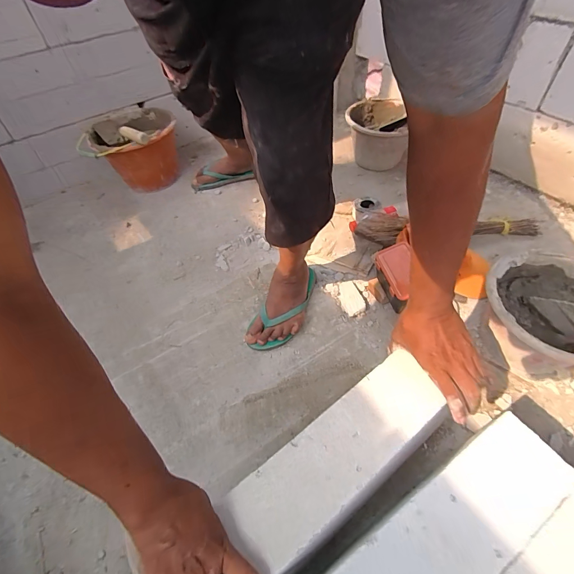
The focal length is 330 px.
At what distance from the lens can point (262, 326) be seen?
767 mm

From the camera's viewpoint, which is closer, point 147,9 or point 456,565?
point 456,565

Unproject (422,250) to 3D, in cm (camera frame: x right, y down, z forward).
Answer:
(17.0, -4.5, 41.0)

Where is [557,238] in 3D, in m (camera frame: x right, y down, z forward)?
(0.786, -0.140, 0.952)

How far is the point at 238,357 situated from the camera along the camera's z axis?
2.477ft

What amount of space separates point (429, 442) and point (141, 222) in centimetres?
103.3

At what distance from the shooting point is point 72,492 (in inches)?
23.44

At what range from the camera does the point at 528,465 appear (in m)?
0.41

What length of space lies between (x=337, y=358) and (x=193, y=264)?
49.6 cm

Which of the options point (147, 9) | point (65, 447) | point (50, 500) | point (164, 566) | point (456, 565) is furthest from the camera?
point (50, 500)

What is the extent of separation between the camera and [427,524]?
0.38 metres

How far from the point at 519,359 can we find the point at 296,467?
530 mm

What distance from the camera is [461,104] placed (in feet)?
0.90

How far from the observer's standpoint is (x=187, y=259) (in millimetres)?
966

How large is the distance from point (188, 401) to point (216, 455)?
0.13m

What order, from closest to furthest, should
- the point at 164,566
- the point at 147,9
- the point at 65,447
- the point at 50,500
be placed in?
the point at 65,447 < the point at 164,566 < the point at 147,9 < the point at 50,500

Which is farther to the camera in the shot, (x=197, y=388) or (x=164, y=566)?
(x=197, y=388)

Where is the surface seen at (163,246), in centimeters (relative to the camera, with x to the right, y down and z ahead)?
(-38.6, -12.7, 102.2)

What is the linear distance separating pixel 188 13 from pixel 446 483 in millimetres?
745

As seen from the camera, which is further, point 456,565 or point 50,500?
point 50,500

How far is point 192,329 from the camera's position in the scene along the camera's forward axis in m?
0.81

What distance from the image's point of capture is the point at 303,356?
2.443ft

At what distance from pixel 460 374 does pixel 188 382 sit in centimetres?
54.2
